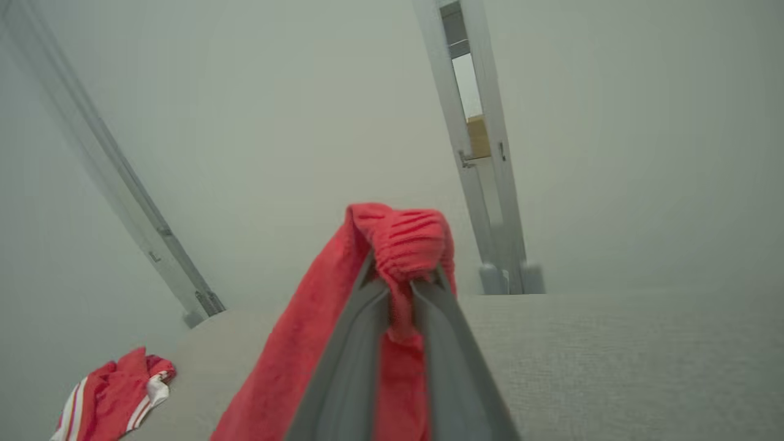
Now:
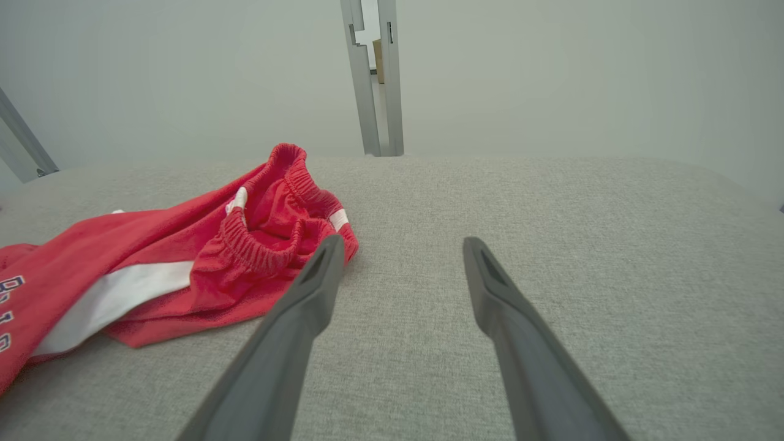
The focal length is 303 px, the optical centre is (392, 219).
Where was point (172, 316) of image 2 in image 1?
out of view
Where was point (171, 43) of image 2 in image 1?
[301, 188]
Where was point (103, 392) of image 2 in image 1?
out of view
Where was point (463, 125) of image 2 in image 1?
[598, 233]
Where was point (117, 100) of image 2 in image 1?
[257, 234]
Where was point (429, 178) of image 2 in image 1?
[612, 368]
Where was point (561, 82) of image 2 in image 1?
[722, 178]
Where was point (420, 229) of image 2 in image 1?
out of view
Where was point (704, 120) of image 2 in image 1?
out of view
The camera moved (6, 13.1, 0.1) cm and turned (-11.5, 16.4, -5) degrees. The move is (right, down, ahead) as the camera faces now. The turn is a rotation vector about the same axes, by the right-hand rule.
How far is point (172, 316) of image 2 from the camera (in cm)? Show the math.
Match in image 1: out of view, so can't triangulate
Estimated depth ≈ 18.0 cm
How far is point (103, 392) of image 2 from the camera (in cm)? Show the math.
Match in image 1: out of view, so can't triangulate
Estimated depth ≈ 16.4 cm
